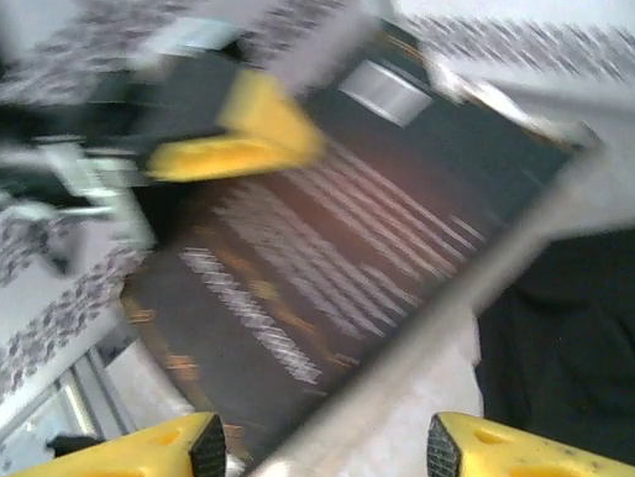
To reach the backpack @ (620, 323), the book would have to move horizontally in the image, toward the right.
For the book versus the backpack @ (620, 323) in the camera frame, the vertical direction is up.
